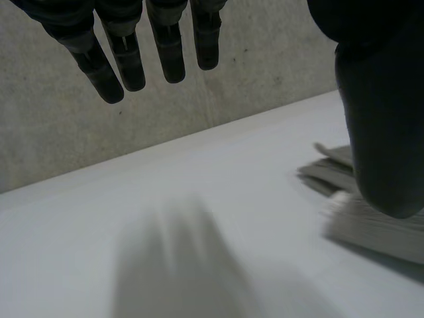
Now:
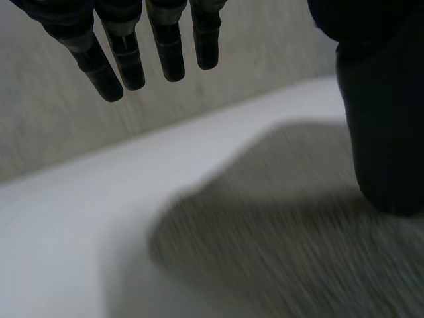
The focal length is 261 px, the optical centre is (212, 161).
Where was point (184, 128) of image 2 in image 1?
[263, 118]
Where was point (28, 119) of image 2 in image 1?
[127, 104]
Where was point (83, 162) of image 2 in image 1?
[170, 145]
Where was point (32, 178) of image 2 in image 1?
[127, 157]
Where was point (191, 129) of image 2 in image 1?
[271, 118]
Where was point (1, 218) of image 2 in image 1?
[114, 186]
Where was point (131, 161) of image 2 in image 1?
[219, 145]
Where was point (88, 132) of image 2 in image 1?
[174, 118]
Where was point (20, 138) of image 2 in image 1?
[119, 121]
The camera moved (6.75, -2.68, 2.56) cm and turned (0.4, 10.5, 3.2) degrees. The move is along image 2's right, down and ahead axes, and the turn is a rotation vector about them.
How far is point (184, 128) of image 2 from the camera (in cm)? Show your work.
In image 1: (263, 118)
Lens distortion: small
Without the rotation = (263, 118) rotated by (-0.4, -10.5, -3.2) degrees = (212, 119)
Parallax in x = 212 - 184 = 28 px
Pixels from centre = 212 - 212 = 0 px
Depth = (focal length × move right - pixels from centre × move ahead) / parallax = (261 × 6.75 - 0 × 2.56) / 28 = (1761.75 - 0) / 28 = 1761.75 / 28 = 62.9 cm
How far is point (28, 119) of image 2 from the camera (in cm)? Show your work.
In image 1: (127, 104)
Lens distortion: small
Without the rotation = (127, 104) rotated by (-0.4, -10.5, -3.2) degrees = (67, 108)
Parallax in x = 67 - 28 = 39 px
Pixels from centre = 67 - 212 = -145 px
Depth = (focal length × move right - pixels from centre × move ahead) / parallax = (261 × 6.75 - (-145) × 2.56) / 39 = (1761.75 - (-371.2)) / 39 = 2132.95 / 39 = 54.7 cm
